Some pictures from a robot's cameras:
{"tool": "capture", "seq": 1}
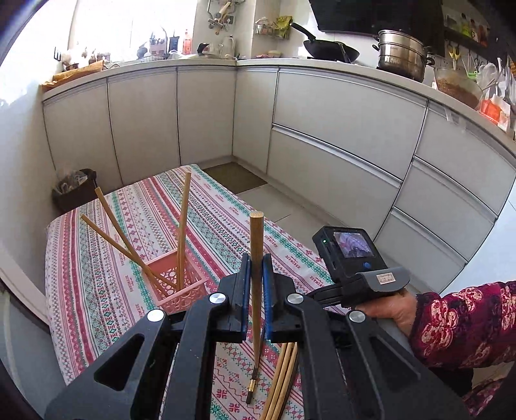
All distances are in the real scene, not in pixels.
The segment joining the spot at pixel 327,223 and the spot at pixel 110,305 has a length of 980 mm.
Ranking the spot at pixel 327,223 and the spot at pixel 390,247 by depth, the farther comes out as the spot at pixel 327,223.
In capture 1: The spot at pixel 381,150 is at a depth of 624 mm.
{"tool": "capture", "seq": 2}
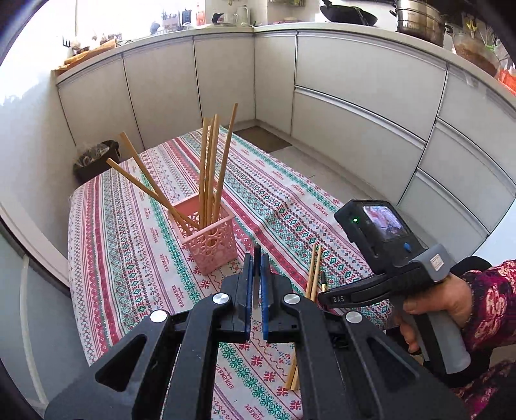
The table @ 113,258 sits 309 mm from the camera.
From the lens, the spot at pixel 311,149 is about 1084 mm away.
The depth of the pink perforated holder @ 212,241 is 260 mm.
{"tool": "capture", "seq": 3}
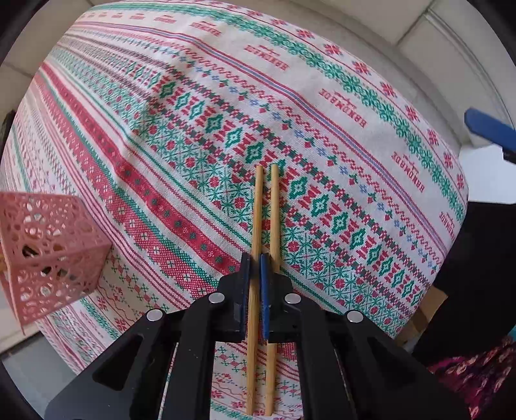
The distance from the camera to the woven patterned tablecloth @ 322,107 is 117 mm.
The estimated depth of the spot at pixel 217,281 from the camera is 123 mm.
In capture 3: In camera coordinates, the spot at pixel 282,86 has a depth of 117 mm.
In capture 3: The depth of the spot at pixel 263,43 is 116 mm.
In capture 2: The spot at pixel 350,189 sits 933 mm from the camera.
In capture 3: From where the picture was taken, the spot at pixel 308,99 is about 117 mm away.
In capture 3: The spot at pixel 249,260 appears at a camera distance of 110 mm.
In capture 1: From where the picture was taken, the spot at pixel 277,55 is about 1280 mm away.
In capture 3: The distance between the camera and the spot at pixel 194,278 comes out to 124 mm.
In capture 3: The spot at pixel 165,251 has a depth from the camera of 124 mm.
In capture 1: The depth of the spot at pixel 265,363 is 235 mm.
